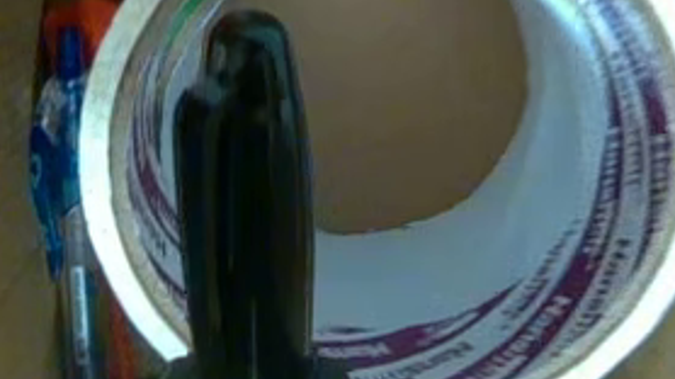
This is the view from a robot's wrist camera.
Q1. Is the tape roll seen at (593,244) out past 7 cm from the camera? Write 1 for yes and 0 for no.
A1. 1

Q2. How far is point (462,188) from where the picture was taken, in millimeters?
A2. 196 mm.

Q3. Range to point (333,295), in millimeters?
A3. 170 mm.

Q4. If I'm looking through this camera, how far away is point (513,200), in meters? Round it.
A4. 0.18 m.

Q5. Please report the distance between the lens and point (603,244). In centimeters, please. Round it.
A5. 14 cm.

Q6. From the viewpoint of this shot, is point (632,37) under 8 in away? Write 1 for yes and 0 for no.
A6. 1

